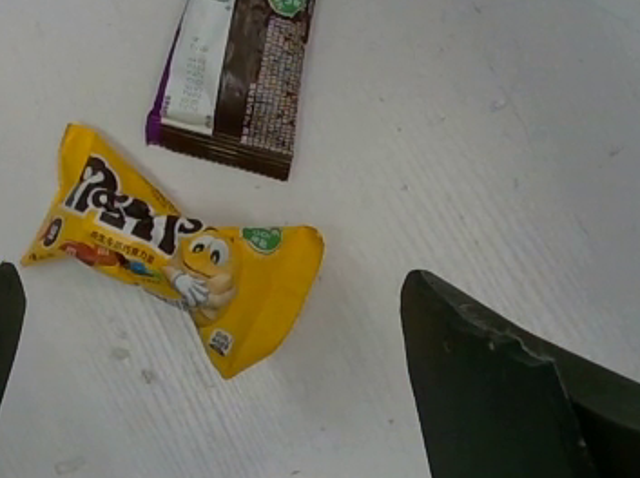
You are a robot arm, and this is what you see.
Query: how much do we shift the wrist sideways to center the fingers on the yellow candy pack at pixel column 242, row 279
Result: 0.7 centimetres to the right.
